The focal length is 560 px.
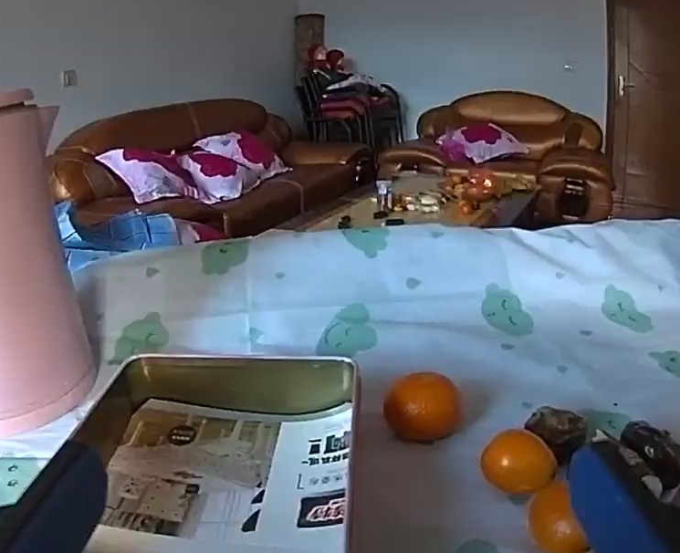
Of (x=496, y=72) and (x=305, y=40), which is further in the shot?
(x=305, y=40)

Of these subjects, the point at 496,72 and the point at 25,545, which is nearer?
the point at 25,545

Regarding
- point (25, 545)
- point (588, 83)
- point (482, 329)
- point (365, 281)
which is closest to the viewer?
point (25, 545)

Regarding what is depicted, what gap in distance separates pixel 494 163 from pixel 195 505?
132.15 inches

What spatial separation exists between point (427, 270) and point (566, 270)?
0.453 feet

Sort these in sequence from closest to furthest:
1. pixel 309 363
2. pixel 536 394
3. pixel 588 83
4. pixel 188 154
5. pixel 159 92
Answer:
1. pixel 309 363
2. pixel 536 394
3. pixel 188 154
4. pixel 159 92
5. pixel 588 83

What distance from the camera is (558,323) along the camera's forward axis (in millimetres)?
471

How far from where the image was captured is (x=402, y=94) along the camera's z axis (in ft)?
14.568

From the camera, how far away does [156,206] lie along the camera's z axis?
2.209 m

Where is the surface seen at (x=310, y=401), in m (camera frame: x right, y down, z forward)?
(-0.019, 0.080, 0.349)

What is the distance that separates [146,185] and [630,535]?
2.510m

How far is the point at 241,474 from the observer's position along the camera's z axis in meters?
0.301

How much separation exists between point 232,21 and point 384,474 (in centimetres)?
410.3

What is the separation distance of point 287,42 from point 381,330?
176.79 inches

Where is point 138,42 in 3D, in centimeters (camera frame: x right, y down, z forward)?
(-121.8, -142.3, 301.7)

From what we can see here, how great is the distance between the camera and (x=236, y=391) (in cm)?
35.2

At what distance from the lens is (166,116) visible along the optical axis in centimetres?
302.6

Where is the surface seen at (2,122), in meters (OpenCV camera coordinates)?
(-0.214, -0.099, 0.298)

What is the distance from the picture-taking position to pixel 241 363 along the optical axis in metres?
0.342

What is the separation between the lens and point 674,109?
3.628m

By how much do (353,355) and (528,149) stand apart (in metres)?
3.404

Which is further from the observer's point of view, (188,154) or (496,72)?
(496,72)

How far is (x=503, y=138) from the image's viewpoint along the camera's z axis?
346.4 cm
